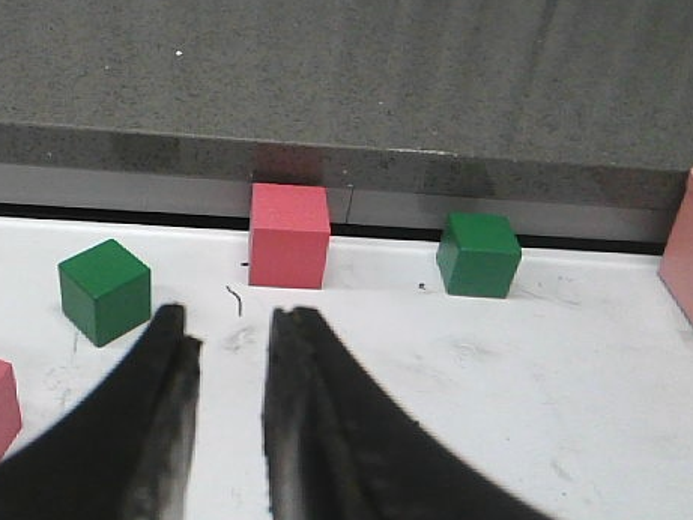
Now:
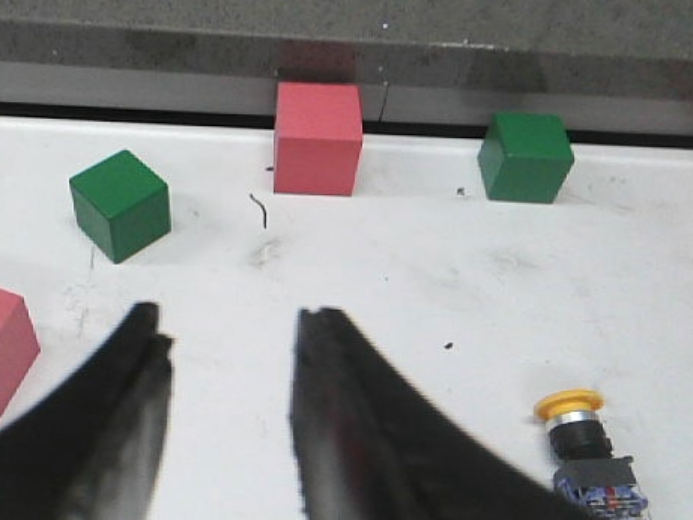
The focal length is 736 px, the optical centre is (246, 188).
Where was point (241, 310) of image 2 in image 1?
[217, 389]
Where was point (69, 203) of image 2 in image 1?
[56, 290]
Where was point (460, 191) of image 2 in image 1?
[421, 286]
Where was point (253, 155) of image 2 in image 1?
[229, 252]
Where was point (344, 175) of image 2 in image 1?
[314, 267]
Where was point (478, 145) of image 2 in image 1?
[436, 246]
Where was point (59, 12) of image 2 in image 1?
[56, 118]
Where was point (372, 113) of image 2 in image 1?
[338, 215]
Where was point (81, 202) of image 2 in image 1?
[69, 285]
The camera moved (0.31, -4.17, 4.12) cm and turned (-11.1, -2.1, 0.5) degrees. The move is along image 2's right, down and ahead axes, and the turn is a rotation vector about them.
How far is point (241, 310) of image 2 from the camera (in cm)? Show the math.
In image 1: (217, 389)
Lens distortion: small
Corrected for the turn = (217, 389) rotated by (11.1, 2.1, -0.5) degrees = (246, 242)
Shift in y = 242 - 310 = -68 px
Pixels from centre = 242 - 188 = 54 px
Depth = (focal length * move down - pixels from centre * move ahead) / shift = (736 * (-4.17) - 54 * 4.12) / (-68) = (-3069.12 - 222.48) / (-68) = -3291.6 / (-68) = 48.4 cm
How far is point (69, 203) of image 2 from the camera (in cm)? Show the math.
In image 1: (56, 290)
Lens distortion: small
Corrected for the turn = (56, 290) rotated by (11.1, 2.1, -0.5) degrees = (86, 148)
Shift in y = 148 - 203 = -55 px
Pixels from centre = 148 - 188 = -40 px
Depth = (focal length * move down - pixels from centre * move ahead) / shift = (736 * (-4.17) - (-40) * 4.12) / (-55) = (-3069.12 - (-164.8)) / (-55) = -2904.32 / (-55) = 52.8 cm
